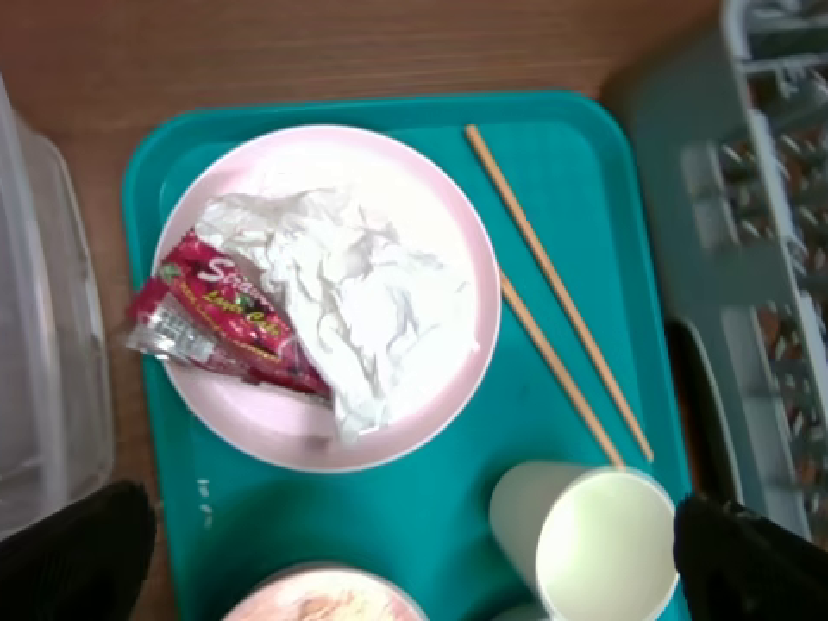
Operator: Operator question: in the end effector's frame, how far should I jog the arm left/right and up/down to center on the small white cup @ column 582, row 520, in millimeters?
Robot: right by 78 millimetres; down by 132 millimetres
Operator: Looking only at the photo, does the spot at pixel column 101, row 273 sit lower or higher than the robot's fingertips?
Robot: higher
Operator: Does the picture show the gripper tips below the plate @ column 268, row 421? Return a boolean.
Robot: true
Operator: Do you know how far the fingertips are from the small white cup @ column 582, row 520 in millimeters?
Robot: roughly 197 millimetres
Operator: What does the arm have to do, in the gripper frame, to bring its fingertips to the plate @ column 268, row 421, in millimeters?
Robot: left by 80 millimetres; down by 114 millimetres; forward by 174 millimetres
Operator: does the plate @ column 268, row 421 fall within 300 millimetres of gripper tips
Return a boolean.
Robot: true
